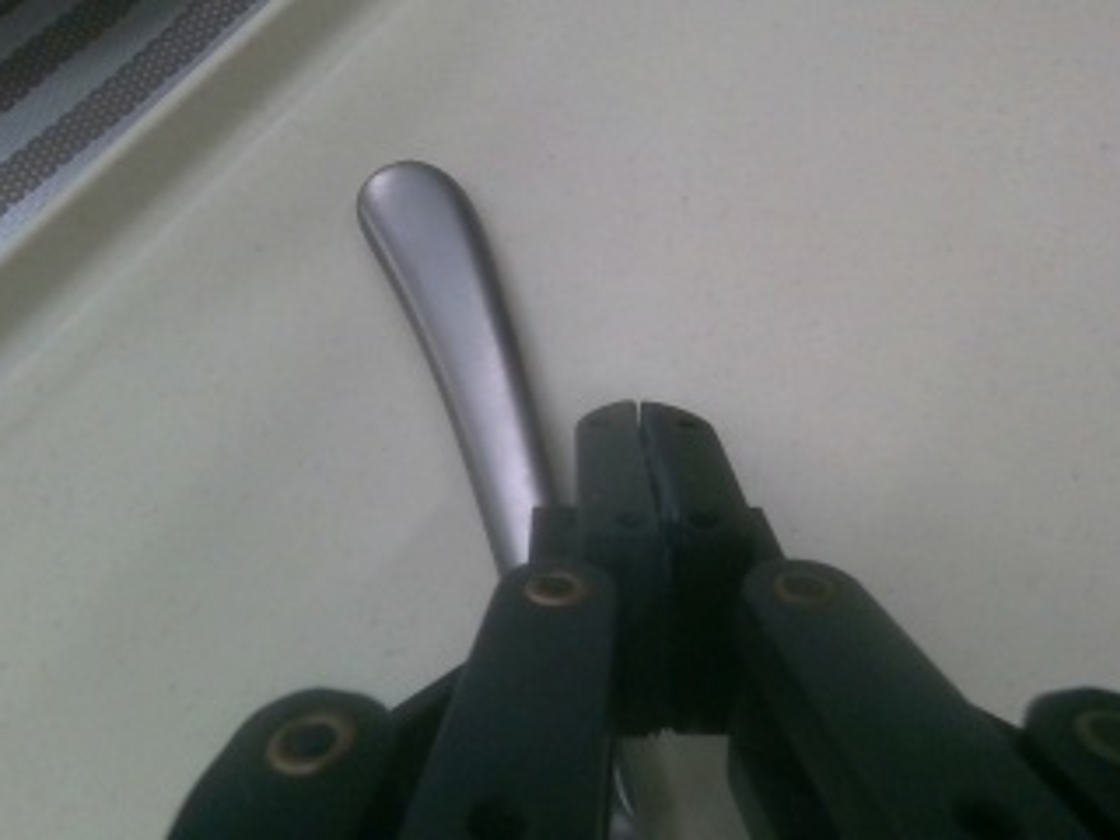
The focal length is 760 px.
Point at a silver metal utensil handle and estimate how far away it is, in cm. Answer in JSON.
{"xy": [421, 229], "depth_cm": 13.0}
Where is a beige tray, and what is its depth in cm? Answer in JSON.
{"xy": [894, 229], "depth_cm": 12.7}
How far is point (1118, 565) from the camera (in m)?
0.108
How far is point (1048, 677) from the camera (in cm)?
10.4
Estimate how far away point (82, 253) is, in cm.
13.1
